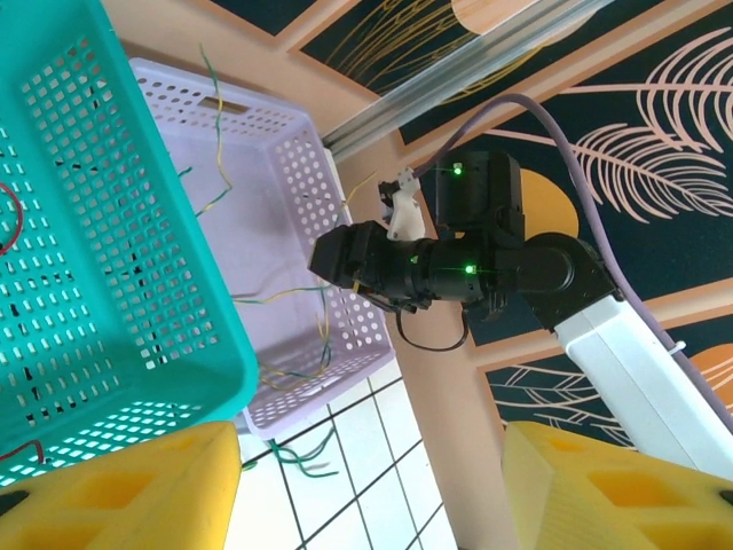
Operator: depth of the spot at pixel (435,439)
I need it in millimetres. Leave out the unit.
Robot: 755
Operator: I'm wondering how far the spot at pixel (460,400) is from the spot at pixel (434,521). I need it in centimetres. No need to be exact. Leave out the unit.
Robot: 18
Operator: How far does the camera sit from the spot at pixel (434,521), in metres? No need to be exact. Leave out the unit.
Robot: 0.66
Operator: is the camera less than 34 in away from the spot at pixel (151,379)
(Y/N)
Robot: Y
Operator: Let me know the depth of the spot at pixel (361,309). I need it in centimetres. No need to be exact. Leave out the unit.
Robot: 58
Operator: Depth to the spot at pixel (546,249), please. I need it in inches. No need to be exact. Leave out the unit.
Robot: 13
